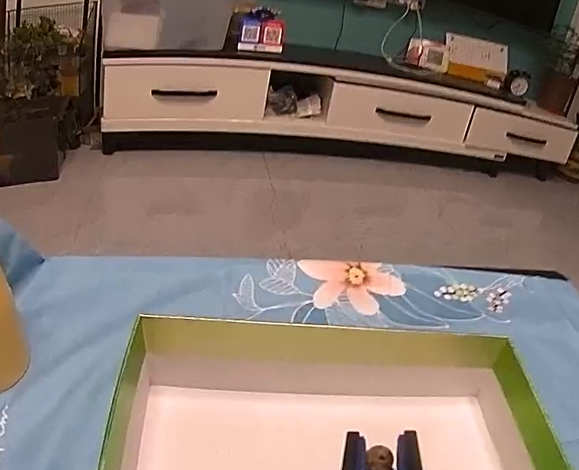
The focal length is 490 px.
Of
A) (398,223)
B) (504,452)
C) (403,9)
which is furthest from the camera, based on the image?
(403,9)

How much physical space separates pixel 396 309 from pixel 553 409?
183 millimetres

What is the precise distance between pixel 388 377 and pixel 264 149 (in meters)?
1.634

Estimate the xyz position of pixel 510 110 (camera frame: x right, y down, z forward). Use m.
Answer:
(0.909, -0.566, 1.878)

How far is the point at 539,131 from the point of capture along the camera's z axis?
1.948m

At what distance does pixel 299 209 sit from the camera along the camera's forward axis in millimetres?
1570

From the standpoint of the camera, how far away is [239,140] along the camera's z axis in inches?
73.08

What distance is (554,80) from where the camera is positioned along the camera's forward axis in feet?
6.679

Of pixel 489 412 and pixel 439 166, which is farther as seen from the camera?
pixel 439 166

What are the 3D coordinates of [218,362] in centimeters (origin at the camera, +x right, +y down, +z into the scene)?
(-5.2, 8.9, 33.7)

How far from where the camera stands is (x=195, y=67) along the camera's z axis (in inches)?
63.57

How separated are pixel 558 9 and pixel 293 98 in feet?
4.565

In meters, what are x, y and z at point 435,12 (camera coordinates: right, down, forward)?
(0.586, -1.005, 1.915)

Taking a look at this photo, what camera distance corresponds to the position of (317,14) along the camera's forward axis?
1.892 m

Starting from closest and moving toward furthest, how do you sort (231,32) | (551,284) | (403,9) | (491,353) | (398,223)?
(491,353) → (551,284) → (398,223) → (231,32) → (403,9)

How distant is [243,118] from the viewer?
1757mm

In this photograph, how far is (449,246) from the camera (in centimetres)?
151.1

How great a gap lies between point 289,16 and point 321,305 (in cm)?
173.1

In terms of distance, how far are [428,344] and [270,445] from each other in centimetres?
13.5

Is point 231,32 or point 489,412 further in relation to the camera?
point 231,32

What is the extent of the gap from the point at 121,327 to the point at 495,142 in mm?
1933

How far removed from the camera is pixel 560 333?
1.526 ft

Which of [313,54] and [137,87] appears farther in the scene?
[313,54]
